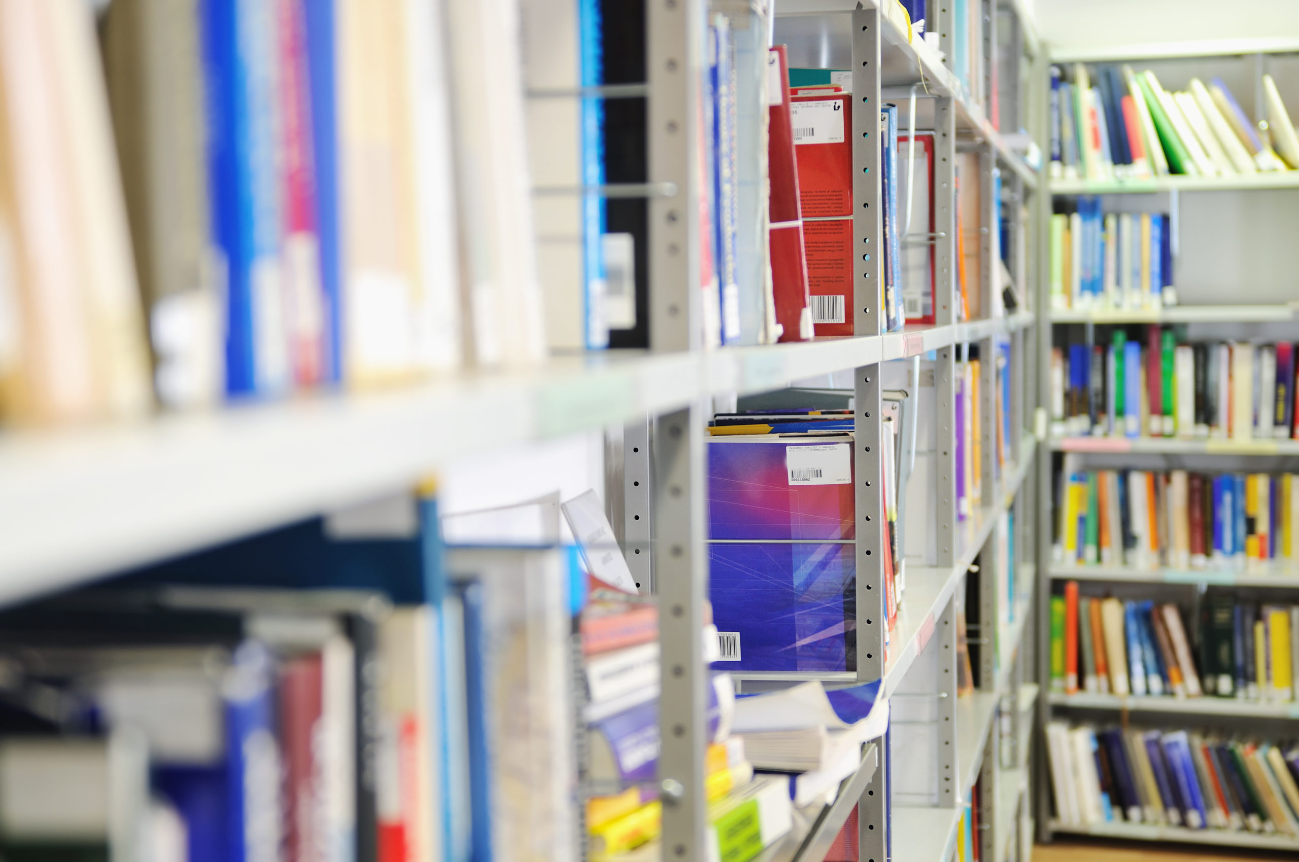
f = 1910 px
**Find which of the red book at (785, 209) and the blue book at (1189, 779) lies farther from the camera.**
The blue book is further away.

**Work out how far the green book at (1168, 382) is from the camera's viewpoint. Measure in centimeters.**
Roughly 431.7 cm from the viewpoint.

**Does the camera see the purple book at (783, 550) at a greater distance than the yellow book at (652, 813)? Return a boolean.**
True

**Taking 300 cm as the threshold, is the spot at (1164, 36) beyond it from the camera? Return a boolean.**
True

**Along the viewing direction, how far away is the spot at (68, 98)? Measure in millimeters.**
Approximately 1114 mm.

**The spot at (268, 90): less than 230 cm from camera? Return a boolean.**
True

